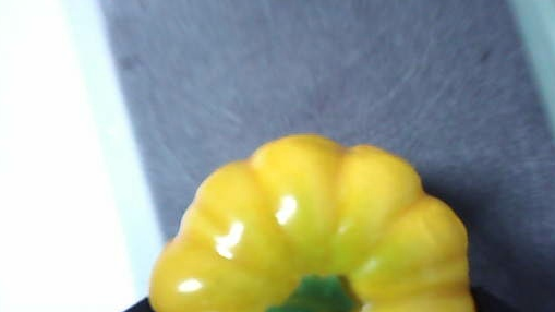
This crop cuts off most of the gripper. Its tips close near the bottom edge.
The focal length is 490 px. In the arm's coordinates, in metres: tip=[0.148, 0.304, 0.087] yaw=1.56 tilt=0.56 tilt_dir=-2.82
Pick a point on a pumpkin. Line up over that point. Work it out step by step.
Pumpkin: pixel (317, 289)
Spot straight below the gripper: (319, 307)
Gap right in the picture ≈ 0.004 m
Gap up in the picture ≈ 0.005 m
Picture right, in the arm's axes = (cos(yaw), sin(yaw)) = (cos(1.56), sin(1.56)) = (0.011, 1.000)
Picture up, in the arm's axes = (-sin(yaw), cos(yaw)) = (-1.000, 0.011)
Move = gap right × picture right + gap up × picture up = 0.004 × (0.011, 1.000) + 0.005 × (-1.000, 0.011) = (-0.005, 0.004) m
Goal = tip + move = (0.148, 0.304) + (-0.005, 0.004) = (0.143, 0.308) m
Distance to move = √((-0.005)² + 0.004²) = 0.006 m
Lined up to begin with (within 0.02 m)? 0.006 < 0.02, so yes
